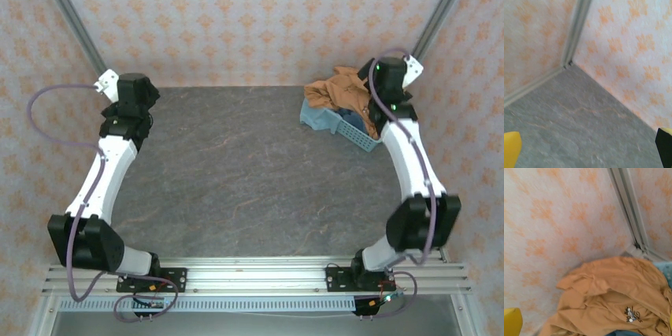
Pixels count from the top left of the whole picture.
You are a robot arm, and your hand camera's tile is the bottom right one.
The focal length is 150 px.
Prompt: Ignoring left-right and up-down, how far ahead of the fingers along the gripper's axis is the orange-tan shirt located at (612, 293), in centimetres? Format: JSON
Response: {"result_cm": 18.5}

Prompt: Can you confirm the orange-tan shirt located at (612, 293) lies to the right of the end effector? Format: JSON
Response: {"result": true}

